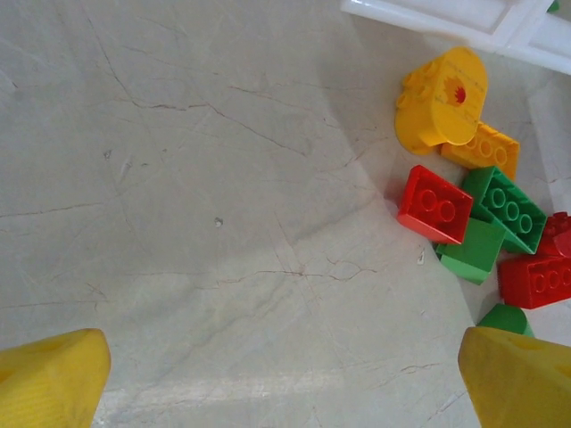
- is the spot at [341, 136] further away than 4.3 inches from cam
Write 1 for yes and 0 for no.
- 1
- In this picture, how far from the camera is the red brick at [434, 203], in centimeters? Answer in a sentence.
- From the lens, the red brick at [434, 203] is about 20.8 centimeters away.
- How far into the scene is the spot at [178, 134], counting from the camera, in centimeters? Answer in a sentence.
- Relative to the camera, the spot at [178, 134] sits at a depth of 17.3 centimeters.
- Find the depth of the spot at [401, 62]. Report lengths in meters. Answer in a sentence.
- The estimated depth of the spot at [401, 62] from the camera is 0.232 meters.
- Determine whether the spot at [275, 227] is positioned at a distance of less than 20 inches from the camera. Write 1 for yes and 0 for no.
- 1
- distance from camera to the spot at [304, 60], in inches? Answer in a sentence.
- The camera sees the spot at [304, 60] at a depth of 8.0 inches.
